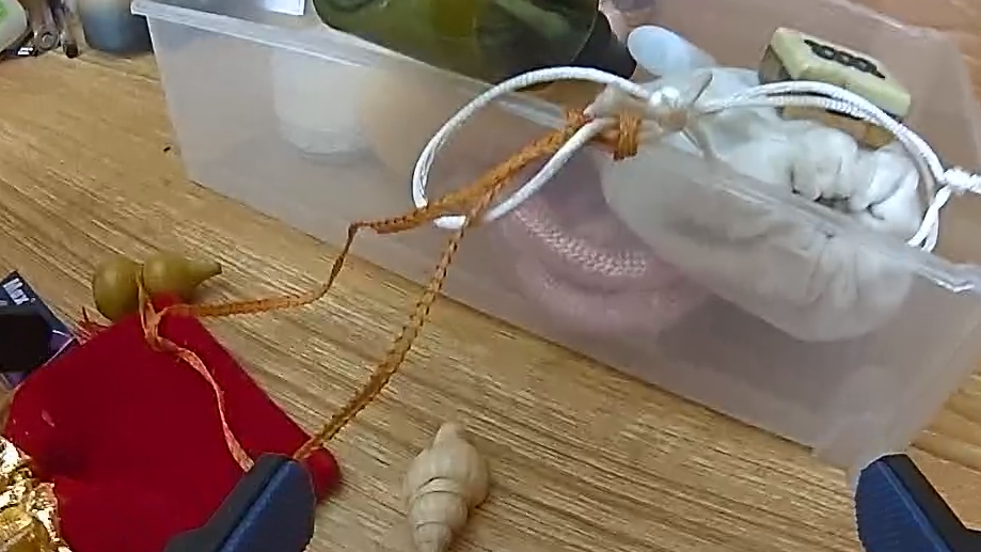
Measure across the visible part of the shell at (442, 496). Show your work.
Physical size: about 1.7 cm
Opposite edges: (407, 471), (470, 515)
Size in pixels = sqrt((470 - 407)^2 + (515 - 471)^2) = 77 px
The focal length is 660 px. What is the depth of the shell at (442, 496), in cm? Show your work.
Depth = focal length * physical size / size in pixels = 660 * 1.7 / 77 = 14.6 cm
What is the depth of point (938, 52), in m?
0.22
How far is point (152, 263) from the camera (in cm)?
16.5
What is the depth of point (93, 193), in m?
0.20
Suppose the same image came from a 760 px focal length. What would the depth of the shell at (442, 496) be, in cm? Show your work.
Depth = focal length * physical size / size in pixels = 760 * 1.7 / 77 = 16.8 cm
